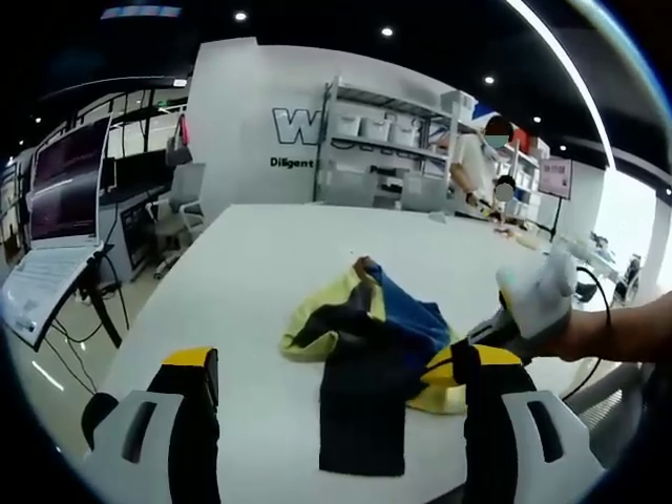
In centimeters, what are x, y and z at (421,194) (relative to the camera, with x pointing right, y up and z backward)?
(91.6, 65.0, -238.9)

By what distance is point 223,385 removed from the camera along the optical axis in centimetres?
21.0

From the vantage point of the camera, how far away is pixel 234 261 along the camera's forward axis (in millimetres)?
497

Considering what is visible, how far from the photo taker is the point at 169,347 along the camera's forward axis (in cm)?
23.5

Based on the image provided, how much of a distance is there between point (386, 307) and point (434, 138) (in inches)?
128.89

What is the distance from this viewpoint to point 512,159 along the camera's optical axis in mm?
2669

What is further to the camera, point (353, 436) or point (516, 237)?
point (516, 237)

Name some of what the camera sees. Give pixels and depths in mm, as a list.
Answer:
- garment (368, 348): 280 mm

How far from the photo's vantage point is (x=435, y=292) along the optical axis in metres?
0.471

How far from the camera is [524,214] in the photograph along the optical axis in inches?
125.28

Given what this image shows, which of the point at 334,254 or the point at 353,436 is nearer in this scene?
the point at 353,436

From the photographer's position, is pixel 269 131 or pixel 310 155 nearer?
pixel 269 131

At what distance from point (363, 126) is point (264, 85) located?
1.328m

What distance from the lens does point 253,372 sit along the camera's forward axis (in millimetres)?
241

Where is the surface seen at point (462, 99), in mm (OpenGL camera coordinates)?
(1569, 1976, -2074)

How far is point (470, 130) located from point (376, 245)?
2826mm

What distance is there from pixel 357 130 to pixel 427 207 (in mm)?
1180

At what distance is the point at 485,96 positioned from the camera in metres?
2.650
